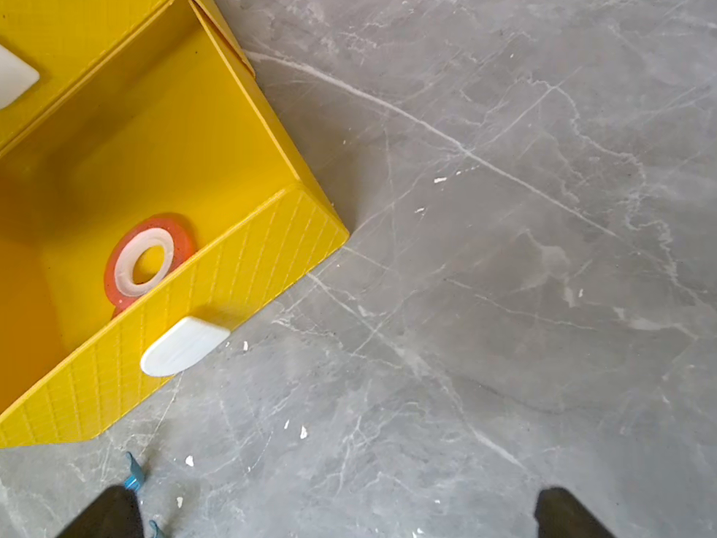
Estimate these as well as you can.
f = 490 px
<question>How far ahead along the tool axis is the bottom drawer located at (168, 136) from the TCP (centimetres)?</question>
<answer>25.0 centimetres</answer>
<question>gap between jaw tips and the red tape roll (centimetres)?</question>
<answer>21.9 centimetres</answer>
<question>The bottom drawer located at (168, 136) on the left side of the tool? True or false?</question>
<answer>true</answer>
